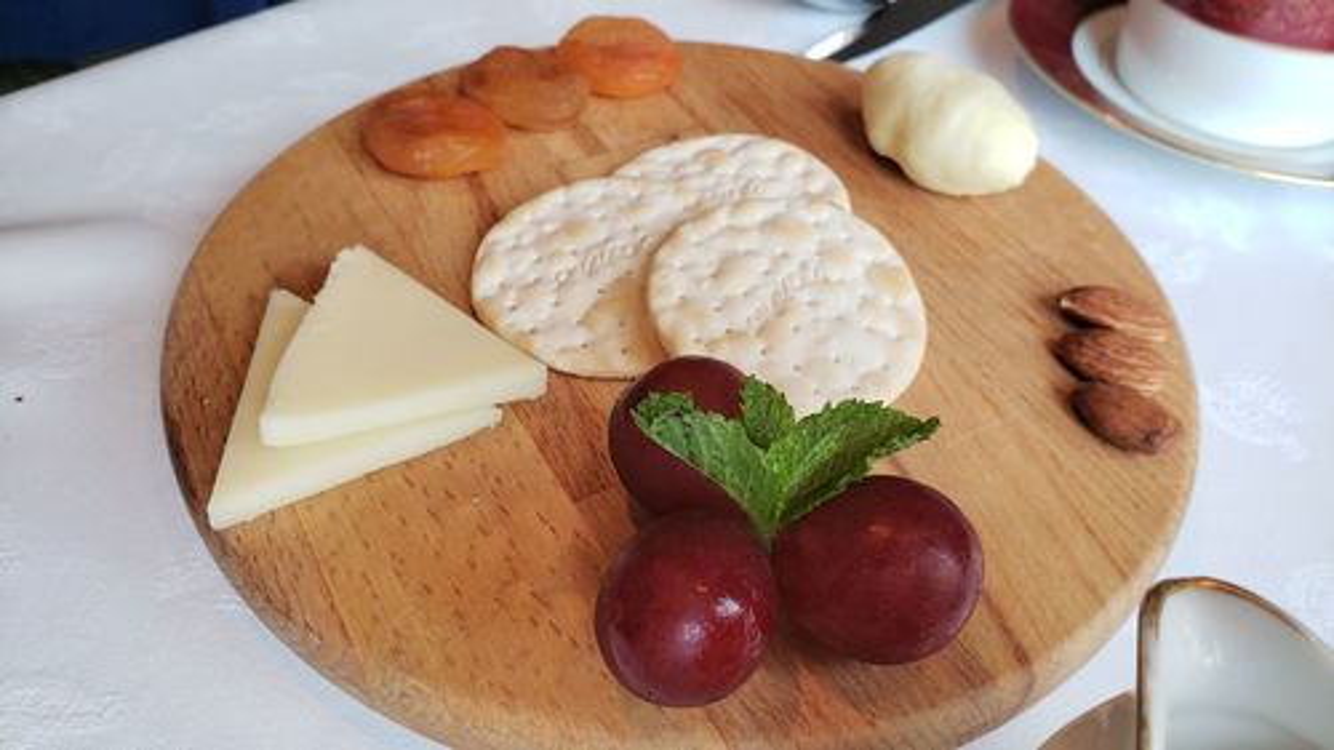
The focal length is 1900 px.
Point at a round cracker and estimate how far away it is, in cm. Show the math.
Position in the image: (791, 300)
Edges: (654, 257), (924, 342)
Apparent size = sqrt((924 - 654)^2 + (342 - 257)^2) = 283 px
Real size: about 6.7 cm
Distance from the camera = focal length * real size / apparent size = 1900 * 6.7 / 283 = 45.0 cm
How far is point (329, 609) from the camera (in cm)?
38.3
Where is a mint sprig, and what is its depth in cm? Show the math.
Position in the image: (780, 447)
Edges: (636, 423), (929, 436)
Apparent size = sqrt((929 - 636)^2 + (436 - 423)^2) = 293 px
Real size: about 5.7 cm
Distance from the camera = focal length * real size / apparent size = 1900 * 5.7 / 293 = 37.0 cm
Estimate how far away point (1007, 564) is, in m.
0.400
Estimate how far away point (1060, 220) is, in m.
0.490
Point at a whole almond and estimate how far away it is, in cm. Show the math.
Position in the image: (1124, 417)
Edges: (1073, 393), (1172, 439)
Apparent size = sqrt((1172 - 1073)^2 + (439 - 393)^2) = 109 px
Real size: about 2.4 cm
Distance from the camera = focal length * real size / apparent size = 1900 * 2.4 / 109 = 41.8 cm
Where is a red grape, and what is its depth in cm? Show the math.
Position in the image: (881, 572)
Edges: (775, 575), (980, 567)
Apparent size = sqrt((980 - 775)^2 + (575 - 567)^2) = 205 px
Real size: about 3.9 cm
Distance from the camera = focal length * real size / apparent size = 1900 * 3.9 / 205 = 36.1 cm
